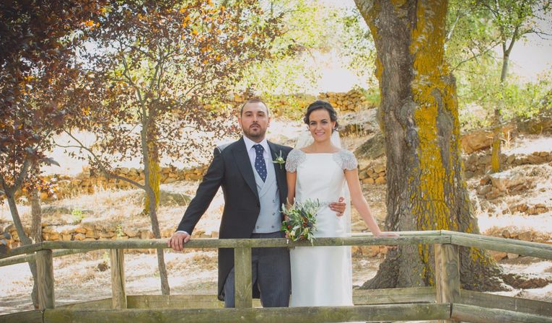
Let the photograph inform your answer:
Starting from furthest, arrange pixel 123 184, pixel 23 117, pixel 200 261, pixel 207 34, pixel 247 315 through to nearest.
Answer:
pixel 123 184 → pixel 200 261 → pixel 207 34 → pixel 23 117 → pixel 247 315

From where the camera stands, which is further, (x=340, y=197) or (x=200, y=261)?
(x=200, y=261)

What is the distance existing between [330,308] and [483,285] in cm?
391

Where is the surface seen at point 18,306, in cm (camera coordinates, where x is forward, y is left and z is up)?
(907, 430, -243)

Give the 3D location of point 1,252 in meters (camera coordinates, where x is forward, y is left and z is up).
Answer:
(3.82, 1.93, -0.64)

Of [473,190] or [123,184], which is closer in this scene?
[473,190]

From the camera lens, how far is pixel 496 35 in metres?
14.6

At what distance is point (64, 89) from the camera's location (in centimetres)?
636

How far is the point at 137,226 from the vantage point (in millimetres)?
12749

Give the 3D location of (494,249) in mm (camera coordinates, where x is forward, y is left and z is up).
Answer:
(3650, -1481, -594)

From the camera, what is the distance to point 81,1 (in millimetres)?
5463

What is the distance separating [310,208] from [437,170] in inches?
140

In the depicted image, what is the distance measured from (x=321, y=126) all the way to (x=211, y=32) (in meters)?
2.70

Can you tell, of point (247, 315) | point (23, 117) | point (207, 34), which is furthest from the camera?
point (207, 34)

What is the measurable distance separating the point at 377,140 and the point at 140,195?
698 centimetres

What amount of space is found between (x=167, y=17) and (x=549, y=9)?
9906mm

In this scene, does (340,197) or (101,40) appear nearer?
(340,197)

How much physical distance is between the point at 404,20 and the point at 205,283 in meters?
5.85

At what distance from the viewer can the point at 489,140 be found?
1531 centimetres

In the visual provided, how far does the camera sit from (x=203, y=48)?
6.42 meters

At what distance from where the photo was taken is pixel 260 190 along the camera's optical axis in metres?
4.20

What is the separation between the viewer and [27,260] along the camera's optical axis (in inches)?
200

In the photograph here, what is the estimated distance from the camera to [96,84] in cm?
619
